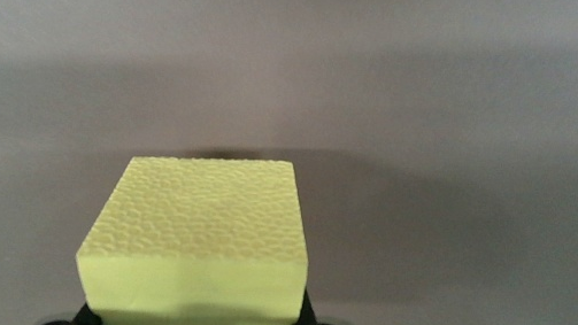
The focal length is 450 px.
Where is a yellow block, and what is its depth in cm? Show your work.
Position in the image: (191, 258)
Endpoints: (82, 283), (305, 283)
Apparent span = 305 - 82 = 223 px
Physical span ≈ 5.9 cm
Distance from the camera = focal length * physical span / apparent span = 450 * 5.9 / 223 = 11.9 cm
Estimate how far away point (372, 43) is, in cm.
17.8
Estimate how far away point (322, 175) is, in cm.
19.8
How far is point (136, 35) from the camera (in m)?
0.181
